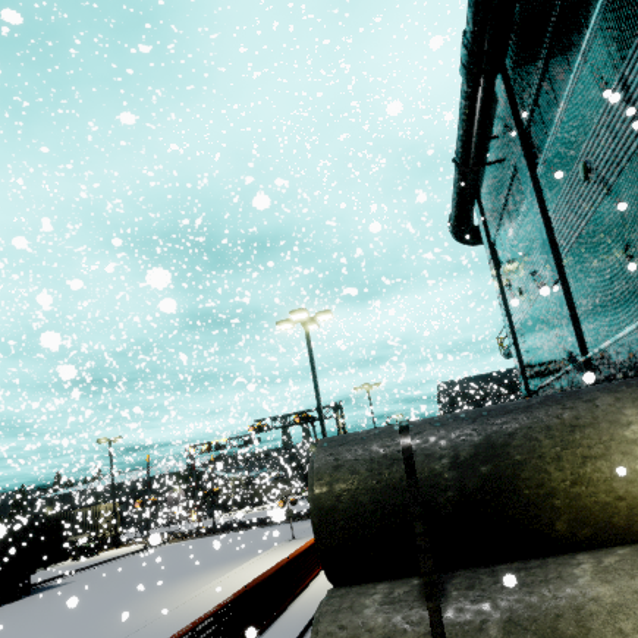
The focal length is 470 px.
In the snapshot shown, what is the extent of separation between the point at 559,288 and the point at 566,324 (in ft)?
3.64

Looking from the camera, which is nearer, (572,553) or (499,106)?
(572,553)

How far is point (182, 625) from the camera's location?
37.5 ft

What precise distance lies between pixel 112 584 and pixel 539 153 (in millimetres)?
26042

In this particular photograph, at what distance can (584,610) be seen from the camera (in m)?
3.74

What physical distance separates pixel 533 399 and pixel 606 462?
1.19 metres

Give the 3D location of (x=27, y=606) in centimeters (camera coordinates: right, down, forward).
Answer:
(-1314, 1312, 2075)

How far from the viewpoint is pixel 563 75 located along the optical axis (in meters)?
11.9

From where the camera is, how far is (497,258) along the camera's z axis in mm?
22262

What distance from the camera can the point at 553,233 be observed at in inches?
549

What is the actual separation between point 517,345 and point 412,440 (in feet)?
56.6

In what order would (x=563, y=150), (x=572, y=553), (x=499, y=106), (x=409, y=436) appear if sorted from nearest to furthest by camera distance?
(x=572, y=553)
(x=409, y=436)
(x=563, y=150)
(x=499, y=106)

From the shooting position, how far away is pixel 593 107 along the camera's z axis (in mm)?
10357

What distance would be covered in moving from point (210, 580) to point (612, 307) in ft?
58.2

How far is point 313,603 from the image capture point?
36.3 ft

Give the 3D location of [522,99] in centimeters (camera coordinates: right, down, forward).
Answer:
(628, -657, 1482)

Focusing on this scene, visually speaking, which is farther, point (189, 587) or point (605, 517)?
point (189, 587)

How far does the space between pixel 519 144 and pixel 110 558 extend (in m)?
36.2

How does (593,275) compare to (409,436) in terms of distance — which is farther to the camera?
(593,275)

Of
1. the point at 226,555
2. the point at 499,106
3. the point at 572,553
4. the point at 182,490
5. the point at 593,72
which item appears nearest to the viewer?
the point at 572,553

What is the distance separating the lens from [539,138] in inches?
564

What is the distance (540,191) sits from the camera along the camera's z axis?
1443 centimetres

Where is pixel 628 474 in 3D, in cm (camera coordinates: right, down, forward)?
(332, 167, 462)
